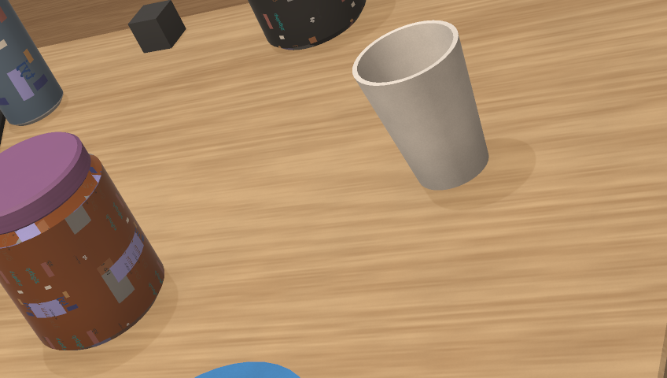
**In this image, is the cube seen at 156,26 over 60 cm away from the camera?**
yes

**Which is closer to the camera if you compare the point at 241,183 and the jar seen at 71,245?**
the jar seen at 71,245

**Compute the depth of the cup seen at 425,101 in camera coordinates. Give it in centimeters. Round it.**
around 72 cm

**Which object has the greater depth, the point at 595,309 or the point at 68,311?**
the point at 68,311

